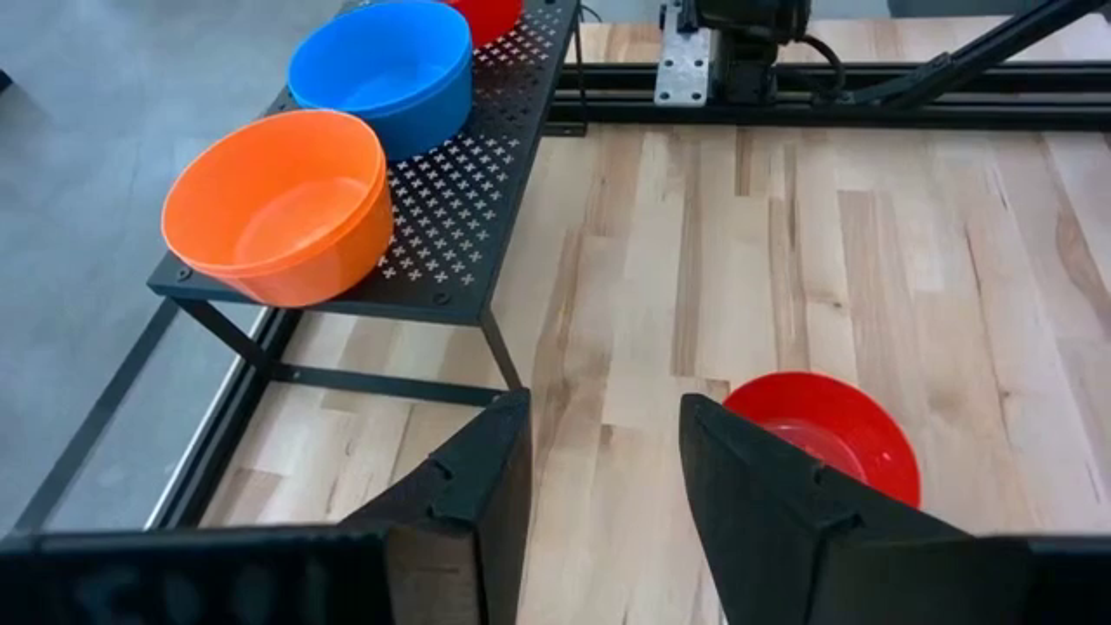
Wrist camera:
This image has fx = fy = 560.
> Work out how far the orange mini bowl at pixel (280, 207) is from the camera's viewpoint. (in inches)
13.6 inches
> From the camera, how far is the red bowl at pixel (801, 405), in inches?
14.4 inches
> I need the width of the orange mini bowl at pixel (280, 207). (in inches)
4.5 inches
> What's the distance from my viewpoint to the blue mini bowl at pixel (379, 68), in inches?
15.9 inches
